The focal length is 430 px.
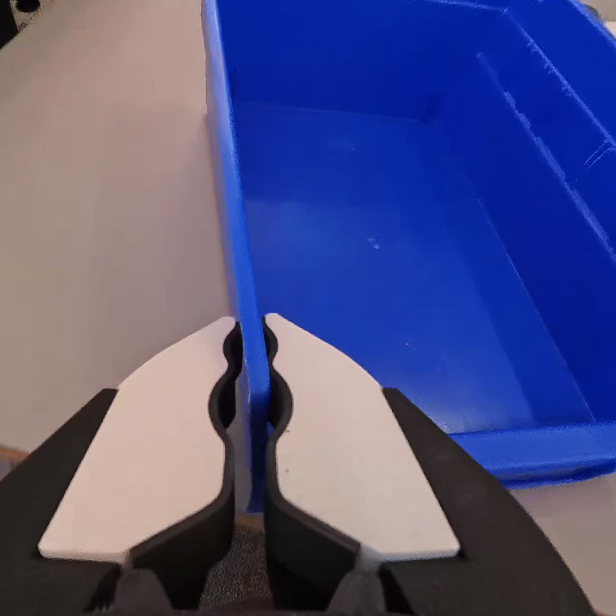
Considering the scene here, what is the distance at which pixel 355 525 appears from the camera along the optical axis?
65 mm

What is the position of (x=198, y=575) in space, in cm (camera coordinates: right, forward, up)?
(-1.9, 6.8, -4.7)

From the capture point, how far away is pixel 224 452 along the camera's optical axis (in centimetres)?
7.5

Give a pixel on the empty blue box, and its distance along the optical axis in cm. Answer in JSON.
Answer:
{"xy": [435, 227], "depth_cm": 30.0}

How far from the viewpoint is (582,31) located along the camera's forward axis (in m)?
0.275

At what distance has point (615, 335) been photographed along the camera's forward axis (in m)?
0.234

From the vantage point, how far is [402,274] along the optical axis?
0.883ft

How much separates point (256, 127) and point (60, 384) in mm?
221

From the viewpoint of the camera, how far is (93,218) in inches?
9.20

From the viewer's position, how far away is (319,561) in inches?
2.57

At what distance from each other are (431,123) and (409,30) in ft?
0.239

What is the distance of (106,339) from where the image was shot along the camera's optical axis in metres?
0.194

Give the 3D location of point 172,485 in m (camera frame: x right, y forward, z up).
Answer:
(-0.024, 0.068, -0.031)

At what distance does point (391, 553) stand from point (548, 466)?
0.119 m
